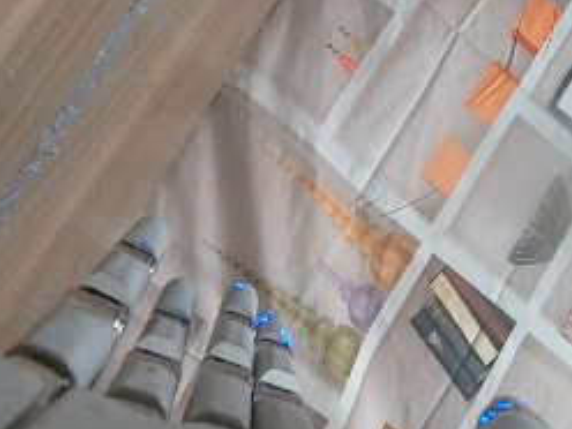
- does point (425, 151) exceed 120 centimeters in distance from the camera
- No
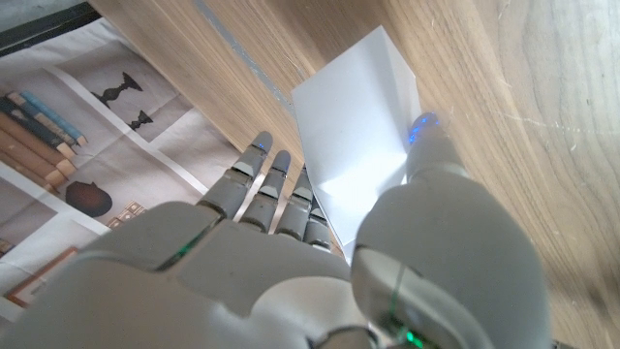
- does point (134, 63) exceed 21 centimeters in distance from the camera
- Yes
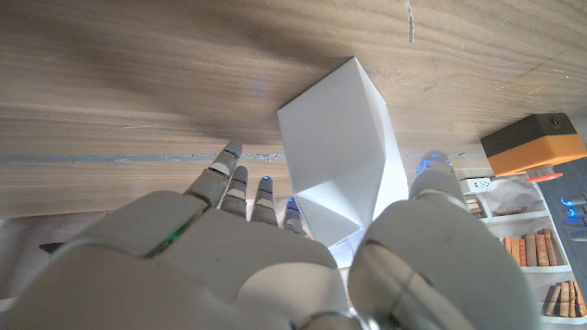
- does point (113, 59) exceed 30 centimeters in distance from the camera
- No
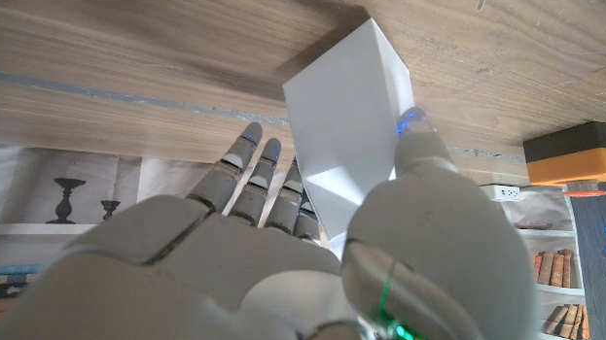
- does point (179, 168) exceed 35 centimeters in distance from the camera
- Yes
